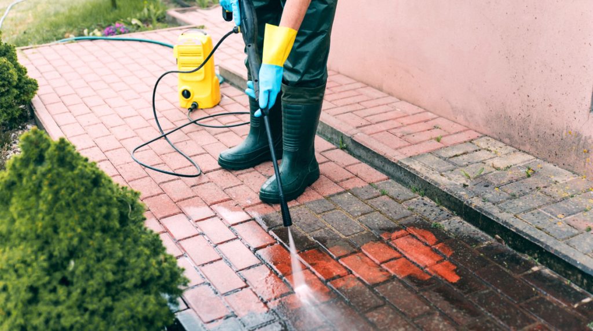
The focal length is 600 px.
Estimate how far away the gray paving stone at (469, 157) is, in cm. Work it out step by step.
Opposite edges: (453, 163), (493, 152)
True size ≈ 26.3 cm
Size in the image = √((493 − 453)² + (163 − 152)²) = 41 px
Depth = focal length × true size ÷ size in the image = 600 × 26.3 ÷ 41 = 384.9 cm
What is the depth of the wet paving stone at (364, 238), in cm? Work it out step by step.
Opposite edges: (352, 242), (376, 234)
True size ≈ 13.2 cm
Size in the image = √((376 − 352)² + (242 − 234)²) = 25 px
Depth = focal length × true size ÷ size in the image = 600 × 13.2 ÷ 25 = 316.8 cm
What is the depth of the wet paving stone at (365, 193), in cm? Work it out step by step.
Opposite edges: (349, 190), (380, 194)
True size ≈ 19.1 cm
Size in the image = √((380 − 349)² + (194 − 190)²) = 31 px
Depth = focal length × true size ÷ size in the image = 600 × 19.1 ÷ 31 = 369.7 cm
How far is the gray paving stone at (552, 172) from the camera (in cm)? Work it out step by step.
Opposite edges: (521, 165), (576, 178)
True size ≈ 34.1 cm
Size in the image = √((576 − 521)² + (178 − 165)²) = 57 px
Depth = focal length × true size ÷ size in the image = 600 × 34.1 ÷ 57 = 358.9 cm
